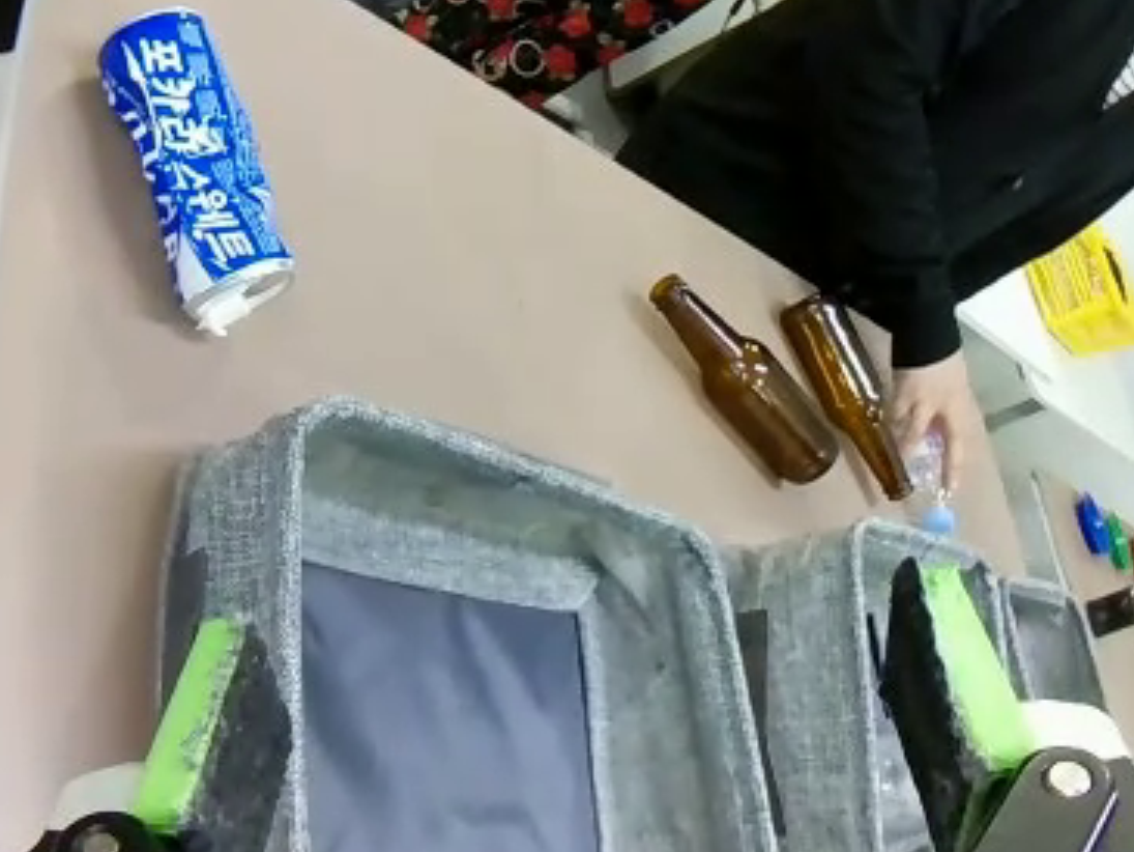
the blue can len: 0.13 metres
